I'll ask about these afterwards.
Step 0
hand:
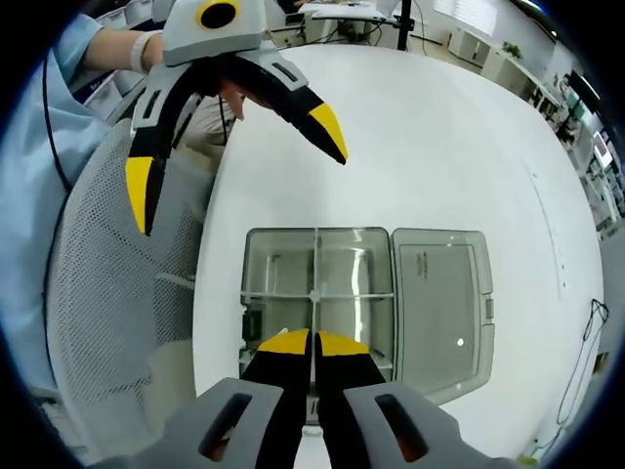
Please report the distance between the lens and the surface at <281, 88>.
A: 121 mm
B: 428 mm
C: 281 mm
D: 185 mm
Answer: A
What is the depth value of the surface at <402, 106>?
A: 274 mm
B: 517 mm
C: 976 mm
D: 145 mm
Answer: A
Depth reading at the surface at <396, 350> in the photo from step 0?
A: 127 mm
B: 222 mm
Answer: A
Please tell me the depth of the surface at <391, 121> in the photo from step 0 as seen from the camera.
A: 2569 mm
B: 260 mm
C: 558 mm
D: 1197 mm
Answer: B
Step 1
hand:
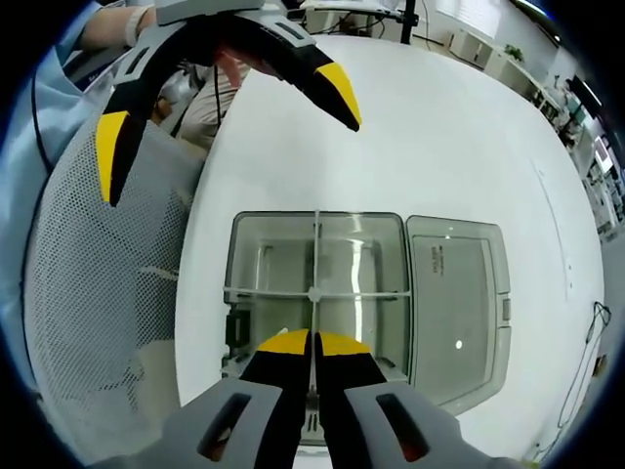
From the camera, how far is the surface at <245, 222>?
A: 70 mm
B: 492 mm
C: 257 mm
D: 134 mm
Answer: D
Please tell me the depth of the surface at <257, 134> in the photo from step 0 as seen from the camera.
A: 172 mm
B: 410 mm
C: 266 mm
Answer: C
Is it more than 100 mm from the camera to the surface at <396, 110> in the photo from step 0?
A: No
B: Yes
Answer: B
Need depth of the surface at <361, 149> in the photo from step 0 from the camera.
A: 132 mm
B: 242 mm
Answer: B
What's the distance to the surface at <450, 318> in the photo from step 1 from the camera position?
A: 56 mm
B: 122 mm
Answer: B
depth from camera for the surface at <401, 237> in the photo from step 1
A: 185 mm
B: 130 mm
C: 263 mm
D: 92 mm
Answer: B
